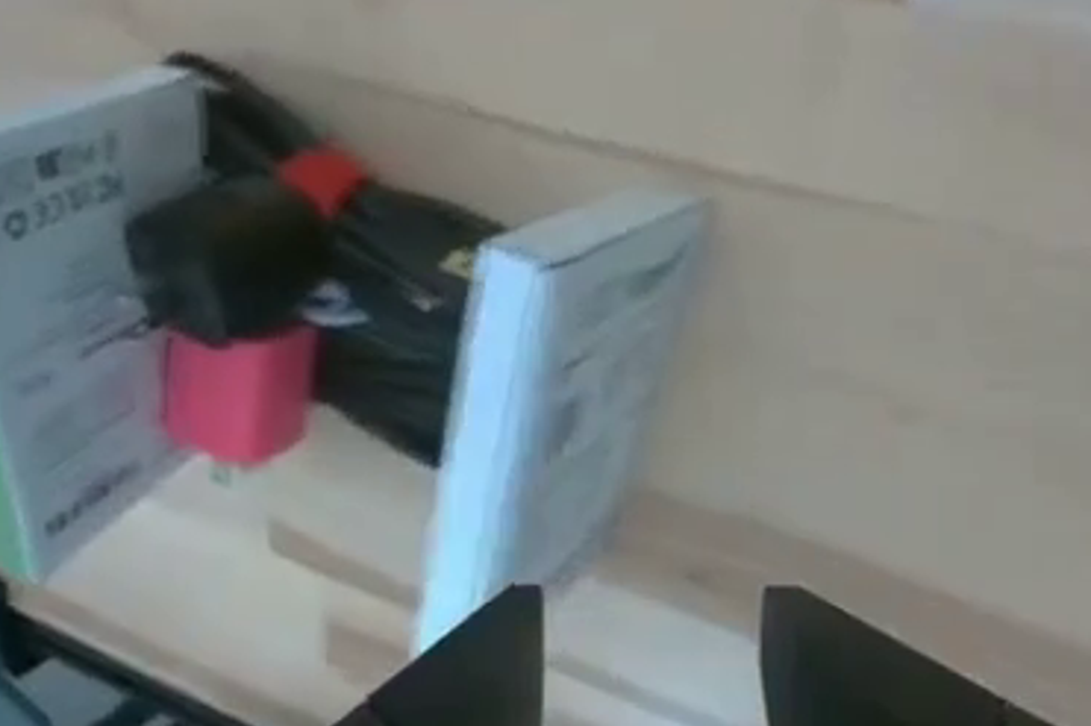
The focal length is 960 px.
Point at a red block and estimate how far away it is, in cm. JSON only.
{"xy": [233, 389], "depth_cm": 26.4}
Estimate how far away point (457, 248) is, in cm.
26.4
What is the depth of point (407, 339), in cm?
27.3
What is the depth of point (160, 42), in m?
0.30
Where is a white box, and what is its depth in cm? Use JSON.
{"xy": [548, 404], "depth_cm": 19.9}
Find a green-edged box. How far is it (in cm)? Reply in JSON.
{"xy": [48, 333], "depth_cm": 22.8}
